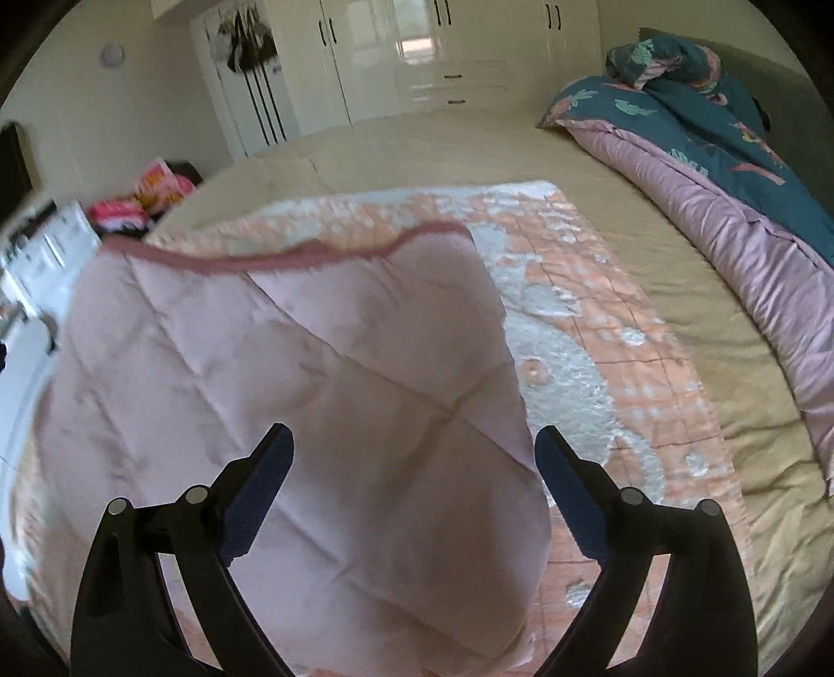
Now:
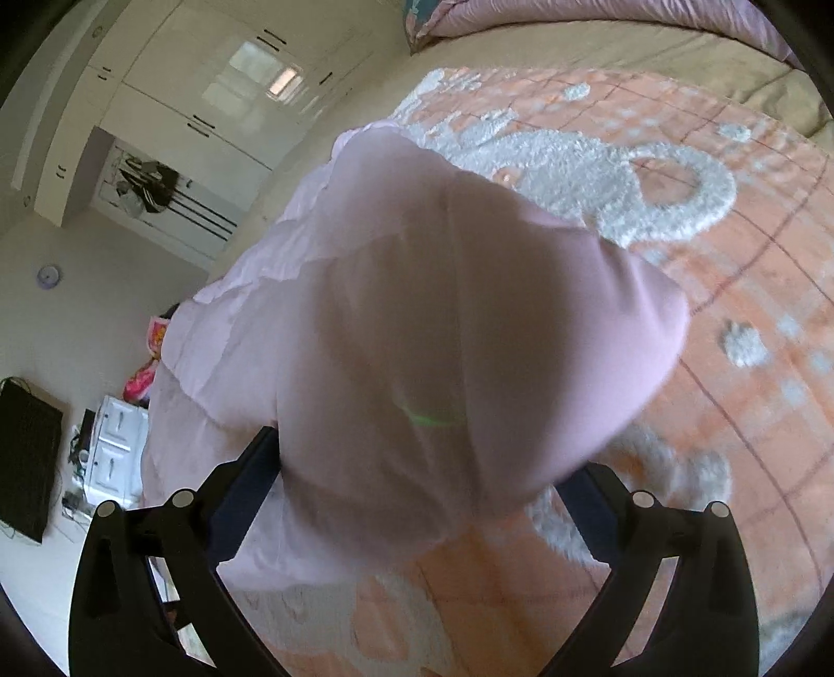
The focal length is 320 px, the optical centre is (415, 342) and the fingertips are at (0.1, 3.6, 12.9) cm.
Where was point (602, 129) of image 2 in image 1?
[621, 391]
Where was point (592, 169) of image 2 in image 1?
[589, 423]
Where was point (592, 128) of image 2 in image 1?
[616, 384]
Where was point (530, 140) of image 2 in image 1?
[571, 353]
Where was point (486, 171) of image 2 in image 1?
[523, 352]
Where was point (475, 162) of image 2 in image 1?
[521, 335]
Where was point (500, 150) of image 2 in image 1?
[546, 340]
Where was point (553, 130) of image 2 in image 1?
[591, 360]
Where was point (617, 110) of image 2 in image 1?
[643, 382]
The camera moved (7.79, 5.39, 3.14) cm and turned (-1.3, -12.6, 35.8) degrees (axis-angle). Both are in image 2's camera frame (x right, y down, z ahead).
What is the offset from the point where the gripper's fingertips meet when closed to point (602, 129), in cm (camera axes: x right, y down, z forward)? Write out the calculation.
Match in image 1: (621, 391)
Lens distortion: too large to triangulate
Depth ≈ 14.5 cm
Right of the camera ≈ 12.0 cm
Down from the camera ≈ -13.7 cm
Offset = (right, down, depth) − fingertips = (12.0, -13.7, 14.5) − (0.1, 3.6, 12.9) = (11.9, -17.3, 1.6) cm
Between the fingers? no
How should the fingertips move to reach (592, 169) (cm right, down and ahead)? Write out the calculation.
Match in image 1: (589, 423)
Lens distortion: large, but it mostly cancels out here
Corrected for the turn = (589, 423) rotated by (1.3, 12.6, -35.8) degrees = (706, 268)
Parallax in x = 706 − 592 = 114 px
Pixels from centre = 706 − 415 = 291 px
Depth = (focal length × move right − pixels from centre × move ahead) ÷ parallax = (320 × 7.79 − 291 × 3.14) ÷ 114 = (2492.8 − 913.74) ÷ 114 = 1579.06 ÷ 114 = 13.9 cm
Right of the camera ≈ 9.9 cm
Down from the camera ≈ -9.6 cm
Offset = (right, down, depth) − fingertips = (9.9, -9.6, 13.9) − (0.1, 3.6, 12.9) = (9.8, -13.2, 1.0) cm
Between the fingers? no
